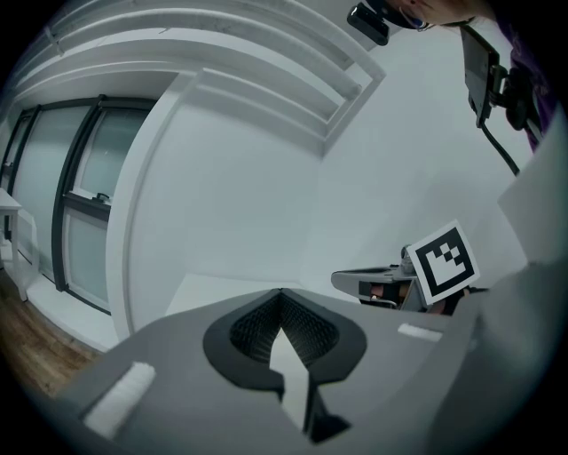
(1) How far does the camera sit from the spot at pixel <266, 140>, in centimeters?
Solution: Measured from the camera, the spot at pixel <266, 140> is 67.3 cm away.
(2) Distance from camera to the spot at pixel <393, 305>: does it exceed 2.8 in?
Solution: yes
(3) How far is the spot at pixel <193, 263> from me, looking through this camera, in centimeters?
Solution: From where the picture was taken, the spot at pixel <193, 263> is about 55.6 cm away.
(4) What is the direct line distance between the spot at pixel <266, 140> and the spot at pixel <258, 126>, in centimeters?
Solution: The actual distance between the spot at pixel <266, 140> and the spot at pixel <258, 126> is close to 9.9 cm.
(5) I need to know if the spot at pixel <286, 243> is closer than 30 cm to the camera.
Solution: no
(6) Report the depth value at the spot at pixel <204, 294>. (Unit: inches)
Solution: From where the picture was taken, the spot at pixel <204, 294> is about 16.4 in away.
